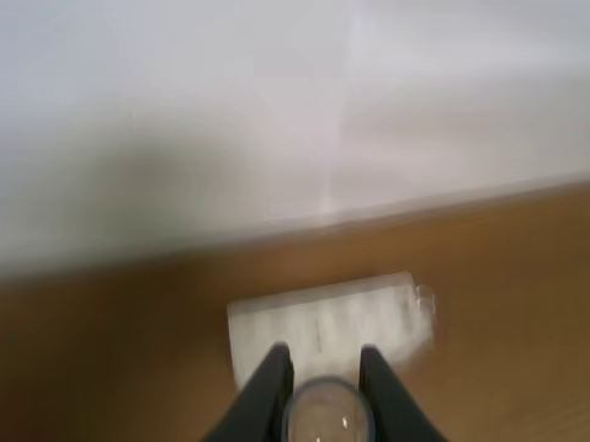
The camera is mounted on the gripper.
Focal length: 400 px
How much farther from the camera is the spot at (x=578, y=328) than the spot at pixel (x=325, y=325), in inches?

My estimate is 3.8 inches.

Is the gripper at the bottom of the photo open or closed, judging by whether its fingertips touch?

open, fingertips apart

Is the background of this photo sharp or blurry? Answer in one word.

blurry

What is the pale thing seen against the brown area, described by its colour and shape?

a white rectangular object

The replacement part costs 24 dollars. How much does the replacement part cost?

24 dollars

